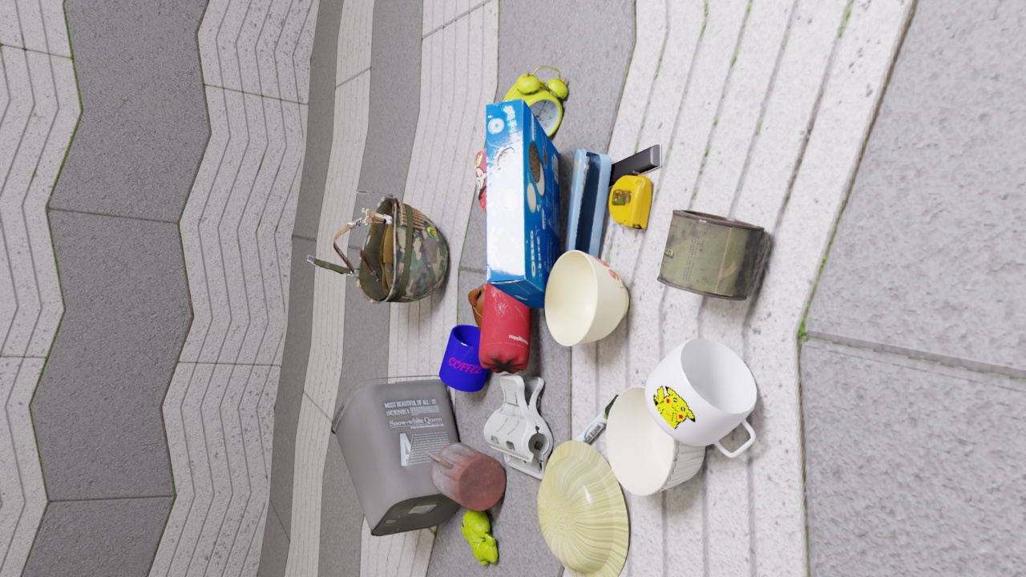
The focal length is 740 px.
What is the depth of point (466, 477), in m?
1.12
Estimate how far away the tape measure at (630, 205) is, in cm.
90.8
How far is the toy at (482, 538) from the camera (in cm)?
118.9
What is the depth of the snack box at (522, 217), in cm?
99.1
